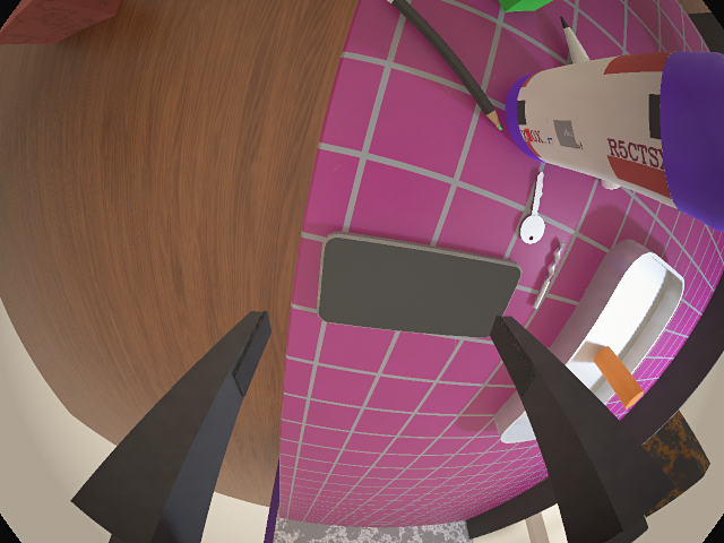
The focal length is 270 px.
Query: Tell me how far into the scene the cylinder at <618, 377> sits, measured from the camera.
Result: 19.8 cm
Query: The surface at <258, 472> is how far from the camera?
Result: 188.0 cm
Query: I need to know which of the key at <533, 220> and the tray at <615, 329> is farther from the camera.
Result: the tray
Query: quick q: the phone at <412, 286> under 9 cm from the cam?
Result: nope
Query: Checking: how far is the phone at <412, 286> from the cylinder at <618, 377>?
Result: 28.8 cm
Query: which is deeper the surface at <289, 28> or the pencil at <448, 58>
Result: the surface at <289, 28>
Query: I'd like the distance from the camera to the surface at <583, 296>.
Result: 20.1 cm
